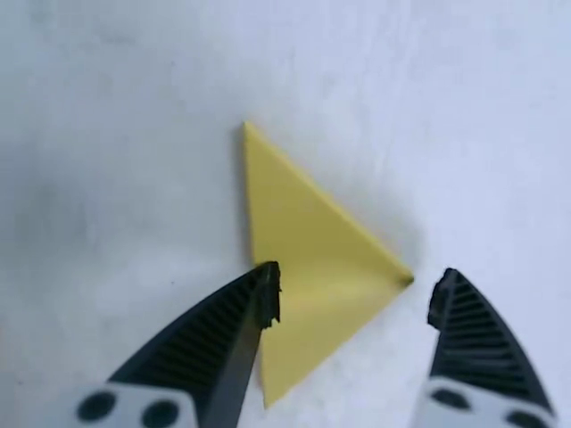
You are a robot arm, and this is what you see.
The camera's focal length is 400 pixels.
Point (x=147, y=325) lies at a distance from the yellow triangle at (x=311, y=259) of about 0.06 meters.
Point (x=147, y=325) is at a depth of 0.13 meters.
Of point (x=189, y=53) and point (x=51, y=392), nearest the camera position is point (x=189, y=53).
